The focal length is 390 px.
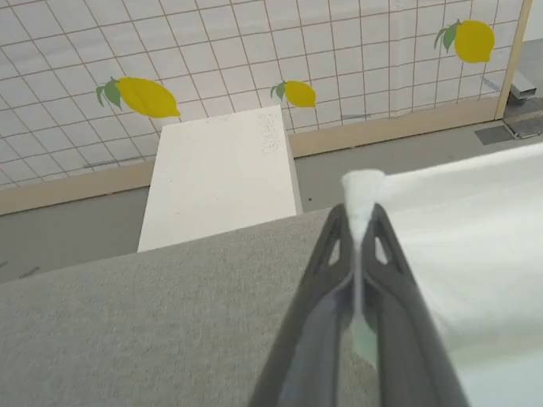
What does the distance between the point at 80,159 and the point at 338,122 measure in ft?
1.662

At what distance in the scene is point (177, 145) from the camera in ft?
2.384

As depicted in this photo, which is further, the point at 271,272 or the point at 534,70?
the point at 534,70

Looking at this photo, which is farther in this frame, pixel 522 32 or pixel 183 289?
pixel 522 32

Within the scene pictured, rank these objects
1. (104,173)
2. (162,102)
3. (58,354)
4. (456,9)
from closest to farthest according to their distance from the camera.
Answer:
(58,354), (456,9), (162,102), (104,173)

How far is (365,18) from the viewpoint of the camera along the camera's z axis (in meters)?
0.622

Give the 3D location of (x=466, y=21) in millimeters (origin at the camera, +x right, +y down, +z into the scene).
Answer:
(341, -324, 627)

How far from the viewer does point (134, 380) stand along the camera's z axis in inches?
8.69

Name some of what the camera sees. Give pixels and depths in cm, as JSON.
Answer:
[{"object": "white block", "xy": [222, 180], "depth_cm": 64.1}, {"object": "lemon-print panel", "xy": [155, 37], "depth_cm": 63.8}]

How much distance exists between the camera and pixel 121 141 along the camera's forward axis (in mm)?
791

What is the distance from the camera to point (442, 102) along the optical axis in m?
0.754

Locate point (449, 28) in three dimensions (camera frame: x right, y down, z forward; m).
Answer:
(0.312, -0.313, 0.635)

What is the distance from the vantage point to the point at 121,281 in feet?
0.908

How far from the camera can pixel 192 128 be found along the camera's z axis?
74.9cm

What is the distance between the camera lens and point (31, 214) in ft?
2.979

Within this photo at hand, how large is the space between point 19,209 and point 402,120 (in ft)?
2.721

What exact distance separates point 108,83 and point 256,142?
0.261m

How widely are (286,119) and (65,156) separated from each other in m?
0.425
